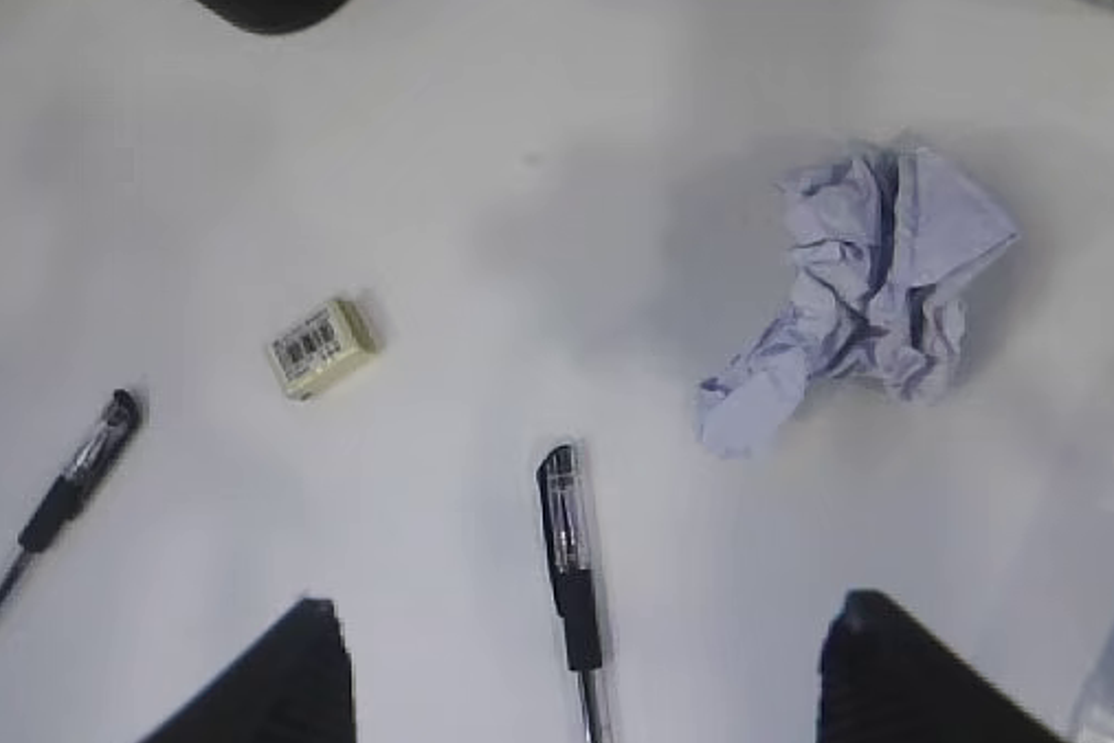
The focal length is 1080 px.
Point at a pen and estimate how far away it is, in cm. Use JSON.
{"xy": [84, 473], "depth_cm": 39.3}
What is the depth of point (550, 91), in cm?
35.6
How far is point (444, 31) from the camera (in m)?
0.372
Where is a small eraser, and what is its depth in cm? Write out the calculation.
Pixel: (328, 344)
Edge pixels: (277, 377), (361, 321)
Span in the image = √((361 - 277)² + (377 - 321)²) = 101 px
Actual span ≈ 3.4 cm
Distance from the camera = focal length · actual span / span in the image = 1080 · 3.4 / 101 = 36.4 cm
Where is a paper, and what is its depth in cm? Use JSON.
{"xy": [895, 231], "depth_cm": 28.1}
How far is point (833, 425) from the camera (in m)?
0.316
